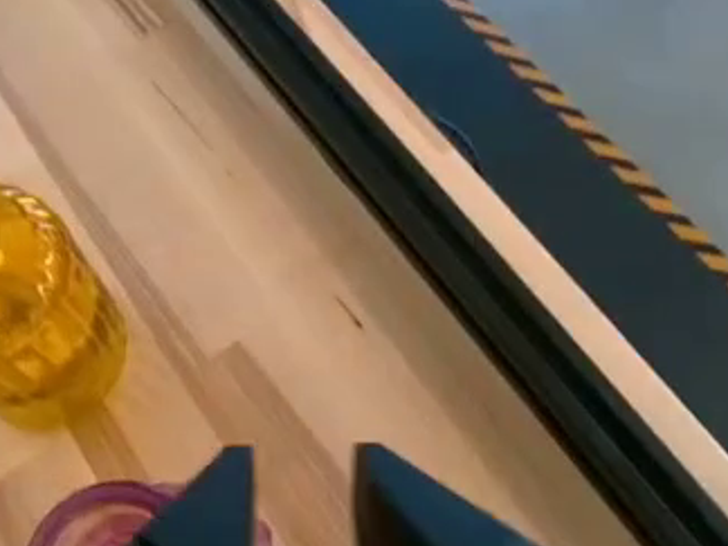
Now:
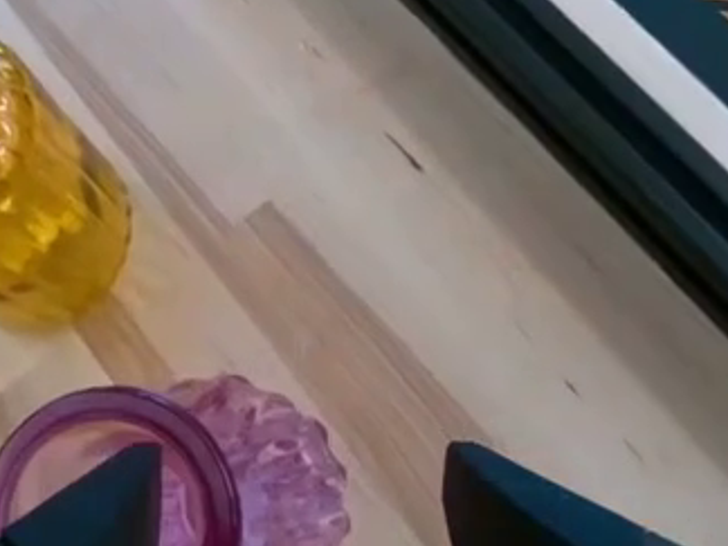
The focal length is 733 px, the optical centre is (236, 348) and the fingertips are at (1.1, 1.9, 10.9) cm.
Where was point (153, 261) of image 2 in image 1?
[140, 381]
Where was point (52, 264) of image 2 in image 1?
[64, 378]
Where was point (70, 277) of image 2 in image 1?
[75, 389]
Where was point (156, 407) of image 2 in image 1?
[154, 497]
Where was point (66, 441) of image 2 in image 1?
[83, 520]
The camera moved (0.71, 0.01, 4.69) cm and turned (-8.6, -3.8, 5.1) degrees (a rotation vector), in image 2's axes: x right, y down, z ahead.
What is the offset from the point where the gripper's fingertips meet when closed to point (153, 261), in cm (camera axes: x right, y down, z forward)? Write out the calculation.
In image 1: (140, 381)
Lens distortion: small
Corrected for the turn = (140, 381) rotated by (8.6, 3.8, -5.1) degrees = (187, 277)
Disparity in x = 187 - 153 = 34 px
Pixels from centre = 187 - 236 = -49 px
Depth = (focal length · move right - pixels from centre · move ahead) / disparity = (733 · 0.71 - (-49) · 4.69) / 34 = (520.43 - (-229.81)) / 34 = 750.24 / 34 = 22.1 cm
Right of the camera = (x - centre x) · depth / focal length = (153 - 236) · 22.1 / 733 = -2.5 cm
Down from the camera = (y - centre y) · depth / focal length = (261 - 348) · 22.1 / 733 = -2.6 cm
Offset = (right, down, depth) - fingertips = (-2.5, -2.6, 22.1) - (1.1, 1.9, 10.9) = (-3.6, -4.5, 11.2) cm
Between the fingers? no
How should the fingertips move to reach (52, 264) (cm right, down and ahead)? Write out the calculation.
In image 1: (64, 378)
Lens distortion: small
Corrected for the turn = (64, 378) rotated by (8.6, 3.8, -5.1) degrees = (112, 281)
Disparity in x = 112 - 52 = 60 px
Pixels from centre = 112 - 236 = -124 px
Depth = (focal length · move right - pixels from centre · move ahead) / disparity = (733 · 0.71 - (-124) · 4.69) / 60 = (520.43 - (-581.56)) / 60 = 1101.99 / 60 = 18.4 cm
Right of the camera = (x - centre x) · depth / focal length = (52 - 236) · 18.4 / 733 = -4.6 cm
Down from the camera = (y - centre y) · depth / focal length = (264 - 348) · 18.4 / 733 = -2.1 cm
Offset = (right, down, depth) - fingertips = (-4.6, -2.1, 18.4) - (1.1, 1.9, 10.9) = (-5.7, -4.0, 7.5) cm
Between the fingers? no
